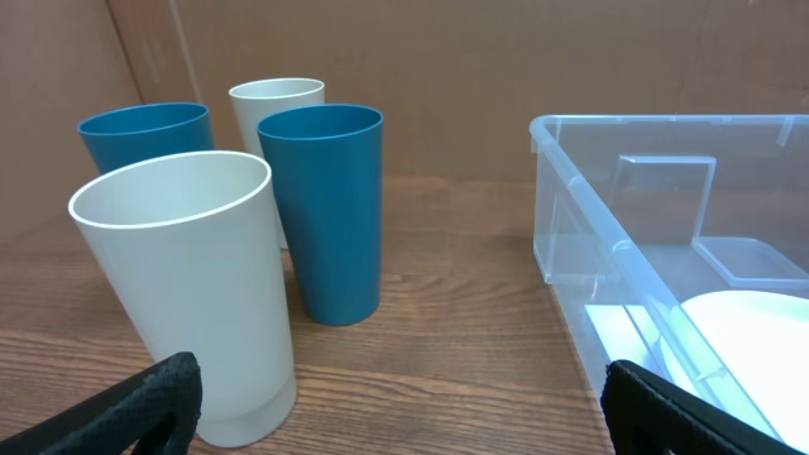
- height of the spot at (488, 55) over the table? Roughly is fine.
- 0.17m
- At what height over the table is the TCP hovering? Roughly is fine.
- 0.17m
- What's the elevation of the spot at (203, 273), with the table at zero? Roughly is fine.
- 0.14m
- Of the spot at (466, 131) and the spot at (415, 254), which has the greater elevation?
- the spot at (466, 131)
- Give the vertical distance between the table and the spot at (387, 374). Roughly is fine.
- 0.00m
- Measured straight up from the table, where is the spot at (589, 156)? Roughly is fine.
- 0.10m
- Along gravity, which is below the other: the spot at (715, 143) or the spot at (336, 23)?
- the spot at (715, 143)
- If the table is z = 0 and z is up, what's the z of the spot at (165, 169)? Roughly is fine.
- 0.16m
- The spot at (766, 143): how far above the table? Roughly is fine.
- 0.11m
